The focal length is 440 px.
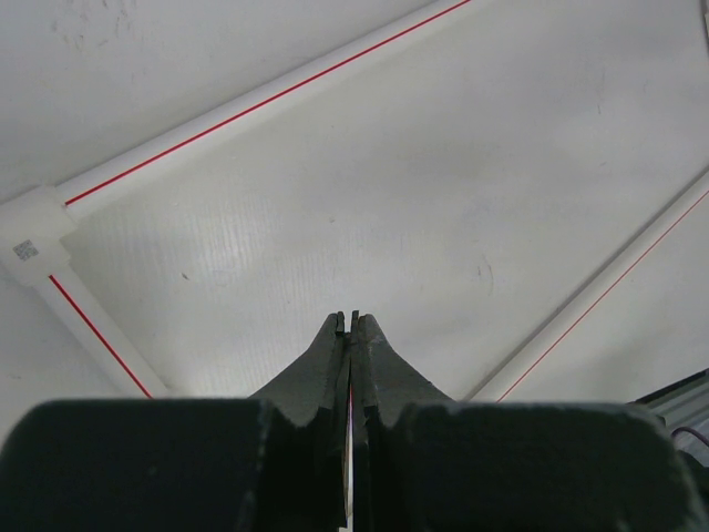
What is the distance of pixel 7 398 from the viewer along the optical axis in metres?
0.29

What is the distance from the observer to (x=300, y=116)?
14.55 inches

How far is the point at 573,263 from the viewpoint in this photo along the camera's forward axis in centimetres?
54.0

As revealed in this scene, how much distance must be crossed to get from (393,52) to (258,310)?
0.848 ft

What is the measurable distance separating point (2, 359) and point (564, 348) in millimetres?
560

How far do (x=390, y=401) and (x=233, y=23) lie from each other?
357 mm

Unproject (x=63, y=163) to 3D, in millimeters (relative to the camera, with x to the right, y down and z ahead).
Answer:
(-203, -76, 297)

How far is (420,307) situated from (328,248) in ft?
0.39

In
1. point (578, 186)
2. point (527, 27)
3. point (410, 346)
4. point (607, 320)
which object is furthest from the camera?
point (607, 320)

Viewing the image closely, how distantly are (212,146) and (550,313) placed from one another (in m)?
0.42

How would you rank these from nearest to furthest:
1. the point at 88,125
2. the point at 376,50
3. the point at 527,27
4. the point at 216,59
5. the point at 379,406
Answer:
the point at 379,406 < the point at 88,125 < the point at 216,59 < the point at 376,50 < the point at 527,27

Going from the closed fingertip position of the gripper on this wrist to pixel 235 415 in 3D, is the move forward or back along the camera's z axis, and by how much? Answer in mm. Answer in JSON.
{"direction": "back", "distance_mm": 116}

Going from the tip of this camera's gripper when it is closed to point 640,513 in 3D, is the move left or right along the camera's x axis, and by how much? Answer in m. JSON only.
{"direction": "right", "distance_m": 0.021}

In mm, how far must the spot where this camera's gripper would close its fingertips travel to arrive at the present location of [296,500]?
95

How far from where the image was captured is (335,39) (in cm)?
37.6

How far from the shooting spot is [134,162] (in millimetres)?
294

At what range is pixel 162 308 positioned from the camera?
13.12 inches

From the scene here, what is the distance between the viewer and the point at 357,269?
0.41m

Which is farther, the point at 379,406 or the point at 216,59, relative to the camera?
the point at 216,59

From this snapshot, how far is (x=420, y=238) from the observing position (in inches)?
17.15

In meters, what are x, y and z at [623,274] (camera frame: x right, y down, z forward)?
(0.349, 0.002, 0.567)

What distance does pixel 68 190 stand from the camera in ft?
0.91

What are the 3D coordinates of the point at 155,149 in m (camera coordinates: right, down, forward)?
(-0.141, -0.086, 0.301)

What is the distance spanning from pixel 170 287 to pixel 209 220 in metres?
0.06

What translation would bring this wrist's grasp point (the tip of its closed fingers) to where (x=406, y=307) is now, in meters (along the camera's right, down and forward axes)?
(0.049, 0.017, 0.284)

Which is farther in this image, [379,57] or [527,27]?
[527,27]

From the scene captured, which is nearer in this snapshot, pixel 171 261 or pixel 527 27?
pixel 171 261
